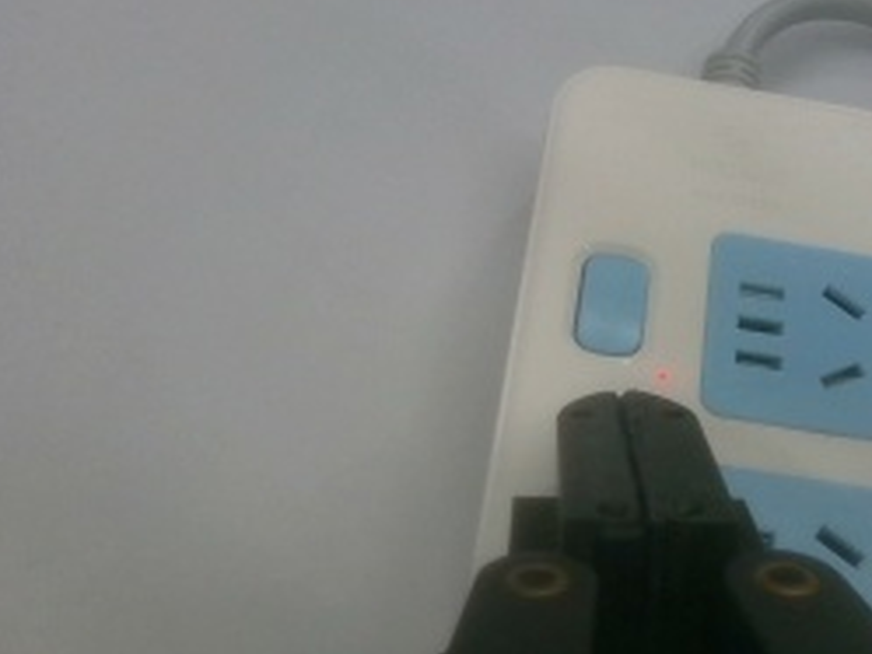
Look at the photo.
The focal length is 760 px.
Someone directly behind the camera, looking where it looks, wants to face the power strip. Should they turn left or right? right
Which side edge of the image, right or left, would the power strip reach first if pushed sideways along the shortest route out? right
